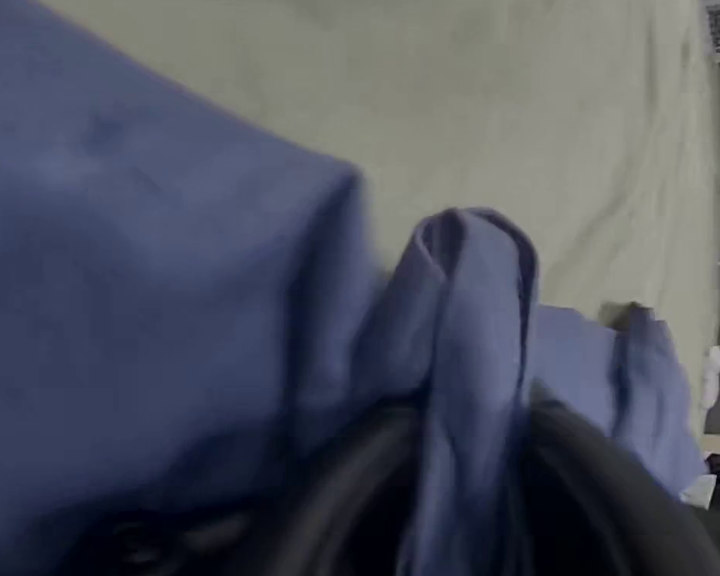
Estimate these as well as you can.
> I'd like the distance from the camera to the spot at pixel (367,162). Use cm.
9.2 centimetres.
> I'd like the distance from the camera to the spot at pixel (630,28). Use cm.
21.0 centimetres.
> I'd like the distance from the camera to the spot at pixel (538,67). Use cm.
13.4 centimetres.
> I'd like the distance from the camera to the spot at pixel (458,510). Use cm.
8.5 centimetres.
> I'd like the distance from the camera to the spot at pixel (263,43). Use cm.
7.1 centimetres.
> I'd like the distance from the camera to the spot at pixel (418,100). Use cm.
9.8 centimetres.
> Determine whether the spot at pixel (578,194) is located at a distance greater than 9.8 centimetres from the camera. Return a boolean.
True
